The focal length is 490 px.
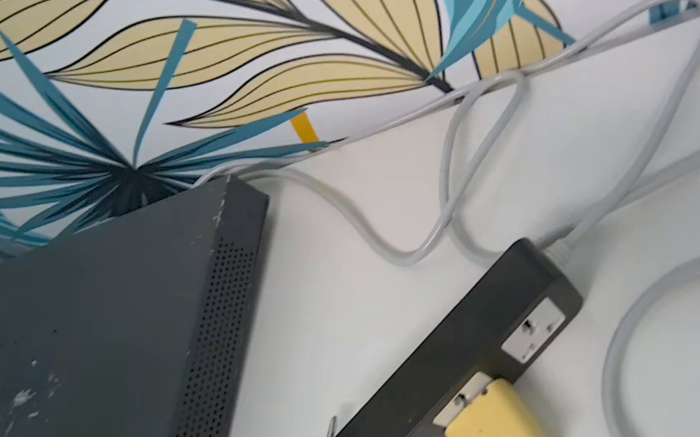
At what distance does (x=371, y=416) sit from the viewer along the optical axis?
0.266m

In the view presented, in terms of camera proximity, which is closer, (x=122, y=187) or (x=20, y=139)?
(x=20, y=139)

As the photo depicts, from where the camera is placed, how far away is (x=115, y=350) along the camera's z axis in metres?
0.453

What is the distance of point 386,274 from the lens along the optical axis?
1.221ft

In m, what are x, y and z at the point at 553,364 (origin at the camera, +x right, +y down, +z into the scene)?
(0.115, 0.077, 0.260)

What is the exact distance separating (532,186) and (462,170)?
0.063 metres

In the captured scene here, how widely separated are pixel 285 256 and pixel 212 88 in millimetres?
152

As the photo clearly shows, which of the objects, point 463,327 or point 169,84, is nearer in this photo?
point 463,327

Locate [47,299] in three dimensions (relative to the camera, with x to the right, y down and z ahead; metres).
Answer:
(-0.281, 0.073, 0.567)

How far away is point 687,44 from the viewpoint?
0.942ft

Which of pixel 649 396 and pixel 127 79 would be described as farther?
pixel 127 79

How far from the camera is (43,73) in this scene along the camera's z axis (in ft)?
1.616

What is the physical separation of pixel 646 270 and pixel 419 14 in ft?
0.794

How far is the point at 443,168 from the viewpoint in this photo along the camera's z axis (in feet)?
1.236

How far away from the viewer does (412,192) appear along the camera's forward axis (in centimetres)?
39.0

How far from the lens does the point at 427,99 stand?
43.8 cm

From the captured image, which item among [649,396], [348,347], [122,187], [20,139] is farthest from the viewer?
[122,187]

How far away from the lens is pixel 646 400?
220 millimetres

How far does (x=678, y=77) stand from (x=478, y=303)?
194mm

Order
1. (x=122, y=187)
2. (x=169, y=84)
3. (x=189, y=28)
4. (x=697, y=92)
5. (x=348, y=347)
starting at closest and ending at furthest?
(x=697, y=92) < (x=348, y=347) < (x=189, y=28) < (x=169, y=84) < (x=122, y=187)

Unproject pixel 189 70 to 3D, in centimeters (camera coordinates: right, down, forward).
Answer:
(-12.8, -11.7, 46.1)

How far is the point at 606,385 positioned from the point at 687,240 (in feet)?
0.289

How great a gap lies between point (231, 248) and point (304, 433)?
0.504 feet
